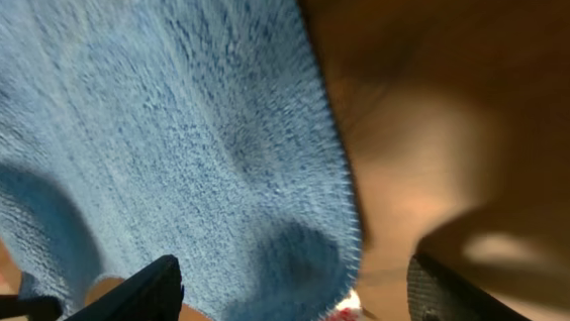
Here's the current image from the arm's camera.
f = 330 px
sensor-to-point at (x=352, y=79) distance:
79 millimeters
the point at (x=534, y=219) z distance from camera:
70 millimeters
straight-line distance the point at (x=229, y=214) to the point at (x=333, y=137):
54 millimeters
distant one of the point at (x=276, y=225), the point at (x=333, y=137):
the point at (x=276, y=225)
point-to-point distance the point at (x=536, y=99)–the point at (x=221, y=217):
100 millimeters
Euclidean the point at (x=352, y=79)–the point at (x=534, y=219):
51 millimeters
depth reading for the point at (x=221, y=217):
123 millimeters
